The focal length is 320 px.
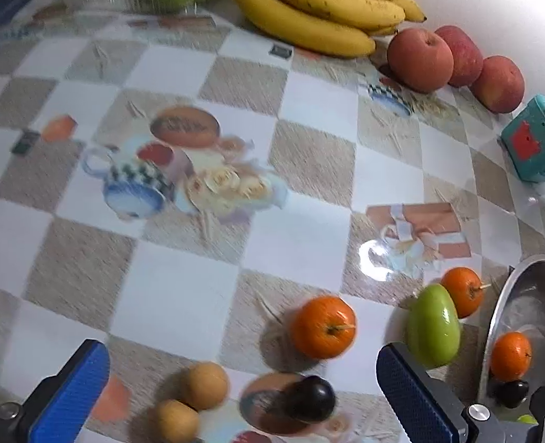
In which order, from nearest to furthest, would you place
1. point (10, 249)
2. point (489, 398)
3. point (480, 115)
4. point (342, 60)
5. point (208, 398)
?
point (208, 398), point (10, 249), point (489, 398), point (342, 60), point (480, 115)

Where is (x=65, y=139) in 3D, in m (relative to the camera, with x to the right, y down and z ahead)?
(-0.155, -0.066, 0.204)

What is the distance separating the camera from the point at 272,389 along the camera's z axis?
16.8cm

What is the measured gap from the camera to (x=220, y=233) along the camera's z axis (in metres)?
0.20

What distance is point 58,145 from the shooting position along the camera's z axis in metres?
0.20

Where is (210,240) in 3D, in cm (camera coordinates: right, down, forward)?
(-3.8, 1.1, 19.7)

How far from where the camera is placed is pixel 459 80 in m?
0.32

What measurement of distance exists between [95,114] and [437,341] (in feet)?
0.95

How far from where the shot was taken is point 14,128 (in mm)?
198

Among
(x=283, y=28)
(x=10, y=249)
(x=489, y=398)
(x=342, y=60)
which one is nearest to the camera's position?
(x=10, y=249)

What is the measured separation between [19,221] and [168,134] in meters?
0.12

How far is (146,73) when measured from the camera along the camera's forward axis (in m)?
0.24

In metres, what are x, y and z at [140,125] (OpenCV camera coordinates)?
(-0.097, -0.074, 0.220)

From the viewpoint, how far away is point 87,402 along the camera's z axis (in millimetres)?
77

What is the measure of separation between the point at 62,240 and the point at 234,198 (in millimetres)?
118

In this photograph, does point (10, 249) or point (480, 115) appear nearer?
point (10, 249)

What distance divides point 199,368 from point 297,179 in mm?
141

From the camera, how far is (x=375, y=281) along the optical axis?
208 millimetres

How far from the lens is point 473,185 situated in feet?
0.88

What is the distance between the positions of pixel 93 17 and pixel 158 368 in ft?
1.19

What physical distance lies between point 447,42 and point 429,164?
18.0 centimetres

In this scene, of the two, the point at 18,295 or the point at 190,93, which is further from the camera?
the point at 190,93

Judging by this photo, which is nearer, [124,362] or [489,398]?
[124,362]
